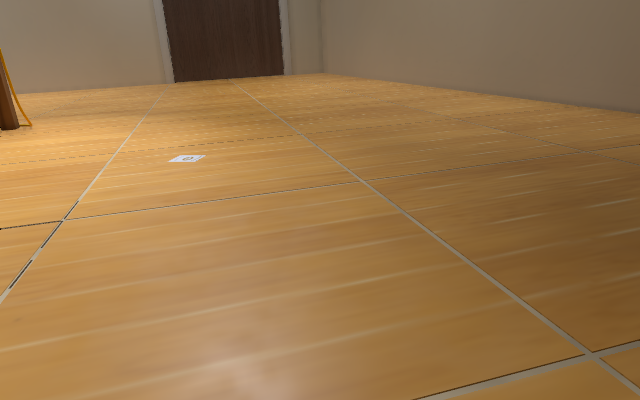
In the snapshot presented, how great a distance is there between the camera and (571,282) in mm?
352

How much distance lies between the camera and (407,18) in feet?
6.59

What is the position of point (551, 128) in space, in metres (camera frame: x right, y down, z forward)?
(0.500, -0.154, 0.932)

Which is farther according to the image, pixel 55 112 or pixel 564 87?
pixel 55 112

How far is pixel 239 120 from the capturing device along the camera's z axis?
125.9 centimetres

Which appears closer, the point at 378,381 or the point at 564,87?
the point at 378,381

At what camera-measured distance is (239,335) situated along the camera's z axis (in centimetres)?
30.8

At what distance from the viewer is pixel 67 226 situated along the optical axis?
0.53 m

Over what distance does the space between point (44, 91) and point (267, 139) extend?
2539 mm

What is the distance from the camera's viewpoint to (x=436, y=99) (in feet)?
4.87

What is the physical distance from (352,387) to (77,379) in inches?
6.86

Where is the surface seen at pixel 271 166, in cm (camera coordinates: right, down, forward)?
(-8.4, -5.8, 74.7)

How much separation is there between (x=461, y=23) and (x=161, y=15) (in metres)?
2.07

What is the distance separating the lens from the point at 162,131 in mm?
1145

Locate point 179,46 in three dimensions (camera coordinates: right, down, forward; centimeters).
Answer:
(-96.2, -105.1, 295.5)

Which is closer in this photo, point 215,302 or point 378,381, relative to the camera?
point 378,381

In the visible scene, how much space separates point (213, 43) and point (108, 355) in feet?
9.94

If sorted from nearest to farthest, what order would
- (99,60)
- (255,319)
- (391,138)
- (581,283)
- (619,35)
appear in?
(255,319)
(581,283)
(391,138)
(619,35)
(99,60)

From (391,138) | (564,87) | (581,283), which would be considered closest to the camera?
(581,283)

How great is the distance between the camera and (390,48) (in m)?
2.21

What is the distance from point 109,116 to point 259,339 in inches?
56.12

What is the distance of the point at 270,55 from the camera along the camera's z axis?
3.15m

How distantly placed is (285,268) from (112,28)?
9.795 ft
